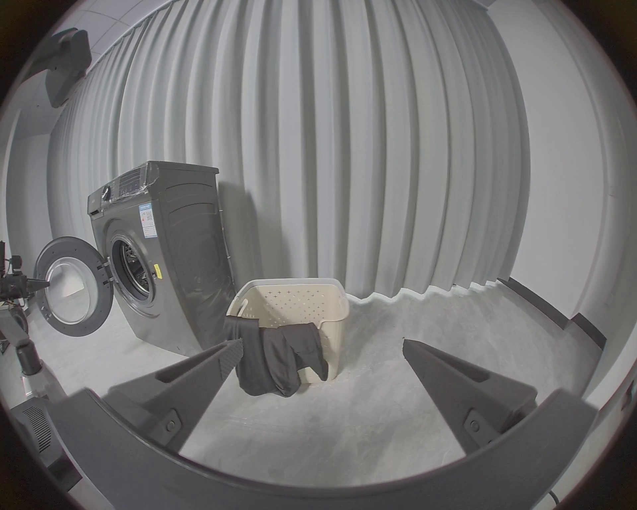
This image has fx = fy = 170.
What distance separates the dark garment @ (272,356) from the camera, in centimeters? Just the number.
46.0
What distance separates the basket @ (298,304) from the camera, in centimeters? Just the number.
73.0
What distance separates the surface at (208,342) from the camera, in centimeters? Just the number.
63.9
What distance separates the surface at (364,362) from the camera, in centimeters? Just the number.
67.6
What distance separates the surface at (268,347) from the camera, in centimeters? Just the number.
45.4
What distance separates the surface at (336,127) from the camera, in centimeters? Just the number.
75.7
